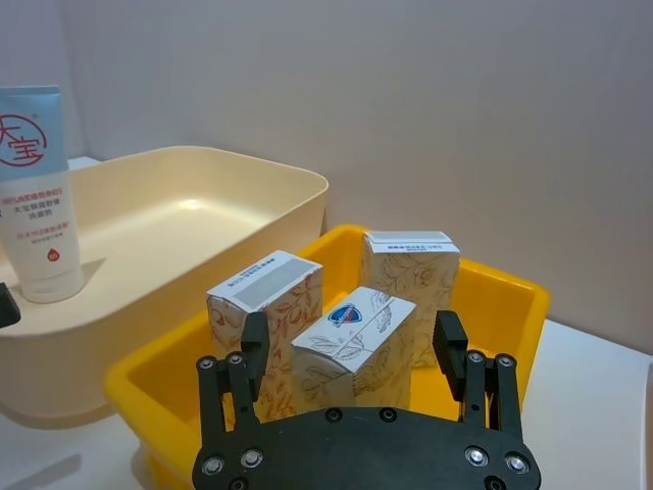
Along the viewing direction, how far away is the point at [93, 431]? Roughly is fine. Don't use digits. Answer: ten inches
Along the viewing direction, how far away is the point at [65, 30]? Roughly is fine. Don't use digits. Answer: twenty-five inches
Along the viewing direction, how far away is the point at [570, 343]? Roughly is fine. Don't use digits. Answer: fourteen inches
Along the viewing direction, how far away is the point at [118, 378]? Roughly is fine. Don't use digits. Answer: eight inches
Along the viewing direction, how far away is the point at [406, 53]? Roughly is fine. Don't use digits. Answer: fourteen inches
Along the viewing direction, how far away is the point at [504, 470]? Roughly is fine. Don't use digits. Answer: four inches
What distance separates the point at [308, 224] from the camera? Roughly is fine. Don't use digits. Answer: sixteen inches
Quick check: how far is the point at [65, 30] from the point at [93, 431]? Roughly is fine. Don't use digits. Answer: twenty-seven inches
